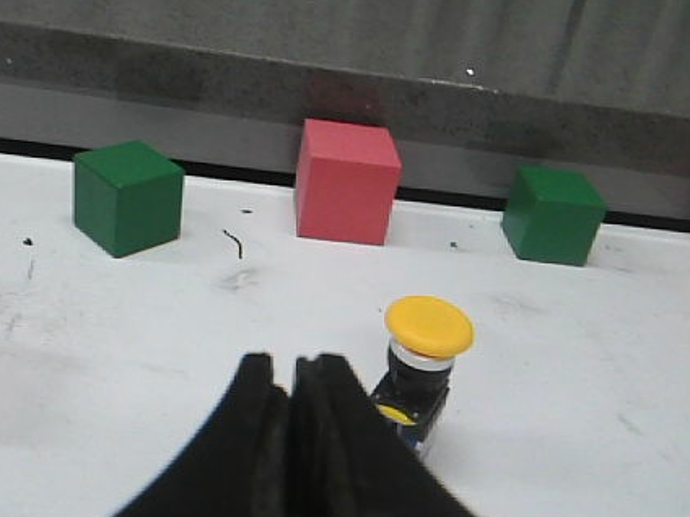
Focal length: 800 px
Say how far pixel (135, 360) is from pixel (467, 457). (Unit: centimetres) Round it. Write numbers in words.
seventeen centimetres
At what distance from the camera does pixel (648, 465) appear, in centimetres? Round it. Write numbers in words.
forty-one centimetres
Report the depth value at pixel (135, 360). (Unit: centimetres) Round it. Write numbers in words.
forty centimetres
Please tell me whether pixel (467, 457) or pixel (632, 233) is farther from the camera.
pixel (632, 233)
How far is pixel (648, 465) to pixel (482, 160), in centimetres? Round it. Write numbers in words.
twenty-six centimetres
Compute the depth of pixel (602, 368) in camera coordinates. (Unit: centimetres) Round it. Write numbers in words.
forty-seven centimetres
